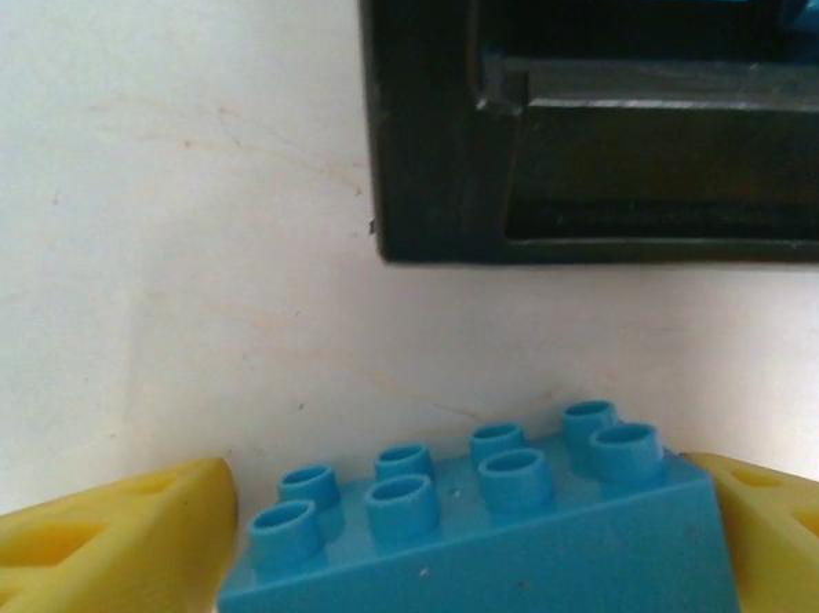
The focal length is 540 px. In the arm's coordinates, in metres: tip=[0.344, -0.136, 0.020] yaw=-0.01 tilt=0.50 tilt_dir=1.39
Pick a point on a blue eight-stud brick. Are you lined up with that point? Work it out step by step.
Blue eight-stud brick: at (552, 558)
Spot straight below the gripper: (451, 483)
Gap right in the image ≈ 0.010 m
Gap up in the image ≈ 0.000 m
Image right, in the arm's axes = (cos(yaw), sin(yaw)) = (cos(-0.01), sin(-0.01)) = (1.000, -0.010)
Image up, in the arm's axes = (-sin(yaw), cos(yaw)) = (0.010, 1.000)
Move = gap right * image right + gap up * image up = 0.010 * (1.000, -0.010) + 0.000 * (0.010, 1.000) = (0.010, 0.000) m
Target = tip + move = (0.344, -0.136) + (0.010, 0.000) = (0.354, -0.136) m
Length of the move = sqrt(0.010^2 + 0.000^2) = 0.010 m
Lined up (within 0.02 m)? 0.010 < 0.02, so yes
